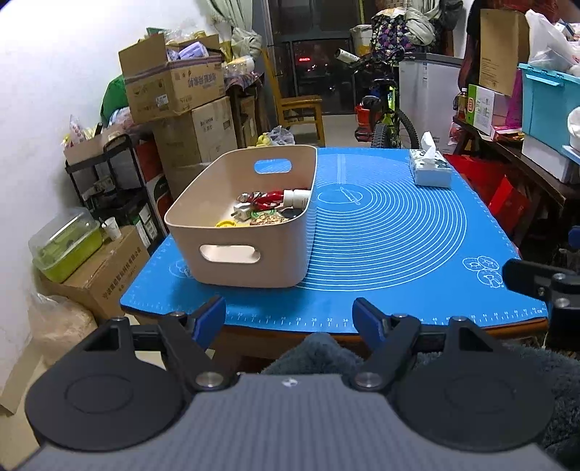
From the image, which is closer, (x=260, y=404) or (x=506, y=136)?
(x=260, y=404)

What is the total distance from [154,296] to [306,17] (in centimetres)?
353.4

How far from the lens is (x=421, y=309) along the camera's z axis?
0.33 m

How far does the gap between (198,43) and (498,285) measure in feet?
4.72

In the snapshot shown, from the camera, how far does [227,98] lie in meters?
1.34

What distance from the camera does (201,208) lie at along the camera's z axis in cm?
46.7

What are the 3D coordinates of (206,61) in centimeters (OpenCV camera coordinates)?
(-41.5, -86.5, 108.4)

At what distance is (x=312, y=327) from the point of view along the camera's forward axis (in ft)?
1.08

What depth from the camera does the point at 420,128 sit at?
1.62 metres

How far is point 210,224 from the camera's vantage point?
0.50m

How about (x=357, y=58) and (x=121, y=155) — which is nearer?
(x=121, y=155)

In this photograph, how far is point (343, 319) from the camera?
337mm

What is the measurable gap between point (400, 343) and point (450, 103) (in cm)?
183.5

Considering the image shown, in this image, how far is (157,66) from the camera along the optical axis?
84.5 centimetres

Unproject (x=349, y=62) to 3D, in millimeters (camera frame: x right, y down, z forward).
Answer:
(368, -1095, 1424)

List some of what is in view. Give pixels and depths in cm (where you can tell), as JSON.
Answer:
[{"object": "blue mat", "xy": [392, 246], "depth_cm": 44.2}, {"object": "black rack", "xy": [109, 188], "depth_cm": 110.4}, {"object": "tissue box", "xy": [429, 169], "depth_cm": 57.8}, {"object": "patterned box", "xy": [267, 219]}, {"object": "white bottle", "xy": [296, 198], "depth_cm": 51.4}, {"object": "beige bin", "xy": [250, 254]}]

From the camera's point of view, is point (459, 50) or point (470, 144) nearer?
point (470, 144)

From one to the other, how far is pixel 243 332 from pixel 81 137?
1145 millimetres
